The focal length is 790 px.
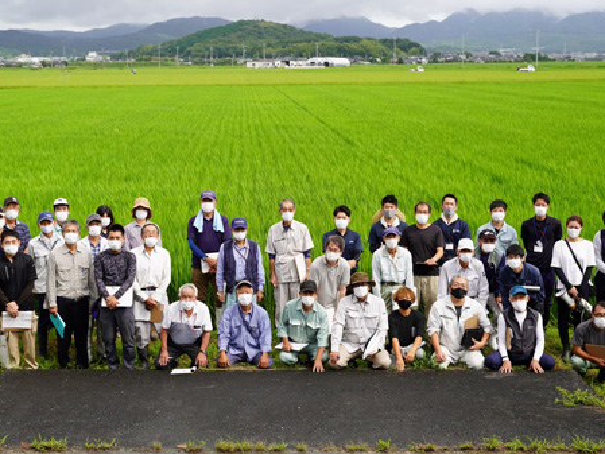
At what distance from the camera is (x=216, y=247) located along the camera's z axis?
961cm

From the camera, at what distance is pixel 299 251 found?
950cm

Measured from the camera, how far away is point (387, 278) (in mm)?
9127

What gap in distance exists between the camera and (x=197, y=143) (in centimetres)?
2813

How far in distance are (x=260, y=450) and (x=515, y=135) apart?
81.2ft

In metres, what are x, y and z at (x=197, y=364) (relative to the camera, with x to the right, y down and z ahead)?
(-1.12, 1.47, 8.40)

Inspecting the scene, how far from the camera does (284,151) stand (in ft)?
84.8

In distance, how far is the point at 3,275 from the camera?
8058 millimetres

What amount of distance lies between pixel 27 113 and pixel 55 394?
3743cm

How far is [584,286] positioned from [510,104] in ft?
127

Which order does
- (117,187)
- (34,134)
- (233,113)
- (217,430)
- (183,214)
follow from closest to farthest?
(217,430)
(183,214)
(117,187)
(34,134)
(233,113)

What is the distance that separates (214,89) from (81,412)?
67.2m

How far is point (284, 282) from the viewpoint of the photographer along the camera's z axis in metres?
9.48

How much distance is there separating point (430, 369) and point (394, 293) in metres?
1.07

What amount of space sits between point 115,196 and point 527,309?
10504 millimetres

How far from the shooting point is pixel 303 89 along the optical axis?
229 feet

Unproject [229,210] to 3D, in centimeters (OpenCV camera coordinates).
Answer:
(-137, -30, 1480)

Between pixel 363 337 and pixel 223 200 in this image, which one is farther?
pixel 223 200

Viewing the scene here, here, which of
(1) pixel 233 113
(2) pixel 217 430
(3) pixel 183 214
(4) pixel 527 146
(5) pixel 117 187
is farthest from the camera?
(1) pixel 233 113

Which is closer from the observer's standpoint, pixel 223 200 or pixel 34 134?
pixel 223 200

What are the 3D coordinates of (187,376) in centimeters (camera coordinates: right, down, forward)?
(-117, 152, 801)

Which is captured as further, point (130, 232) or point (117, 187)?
point (117, 187)

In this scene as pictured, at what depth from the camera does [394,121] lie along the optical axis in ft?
118
